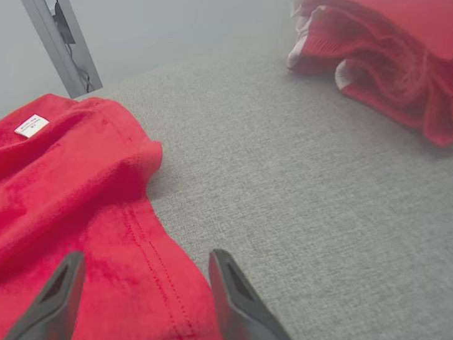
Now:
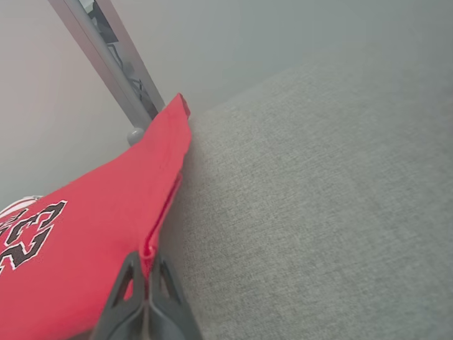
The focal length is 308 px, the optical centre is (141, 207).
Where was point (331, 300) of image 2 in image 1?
[167, 161]
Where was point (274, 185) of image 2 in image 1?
[154, 110]
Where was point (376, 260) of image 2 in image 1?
[199, 141]
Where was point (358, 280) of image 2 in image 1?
[185, 151]
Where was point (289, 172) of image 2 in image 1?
[166, 104]
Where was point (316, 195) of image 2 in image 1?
[177, 114]
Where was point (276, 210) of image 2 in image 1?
[151, 123]
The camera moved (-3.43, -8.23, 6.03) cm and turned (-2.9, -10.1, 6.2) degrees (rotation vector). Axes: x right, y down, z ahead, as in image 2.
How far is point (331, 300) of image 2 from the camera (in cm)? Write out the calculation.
Match in image 1: (167, 161)
Lens distortion: small
With the camera's turn undone = (167, 161) rotated by (2.9, 10.1, -6.2) degrees = (217, 138)
Disparity in y = 138 - 300 = -162 px
Pixels from centre = 138 - 207 = -69 px
Depth = (focal length × move down - pixels from centre × move ahead) / disparity = (308 × (-8.23) - (-69) × 6.03) / (-162) = (-2534.84 - (-416.07)) / (-162) = -2118.77 / (-162) = 13.1 cm
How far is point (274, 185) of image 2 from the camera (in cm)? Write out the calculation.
Match in image 1: (154, 110)
Lens distortion: small
With the camera's turn undone = (154, 110) rotated by (2.9, 10.1, -6.2) degrees = (198, 86)
Disparity in y = 86 - 185 = -99 px
Pixels from centre = 86 - 207 = -121 px
Depth = (focal length × move down - pixels from centre × move ahead) / disparity = (308 × (-8.23) - (-121) × 6.03) / (-99) = (-2534.84 - (-729.63)) / (-99) = -1805.21 / (-99) = 18.2 cm
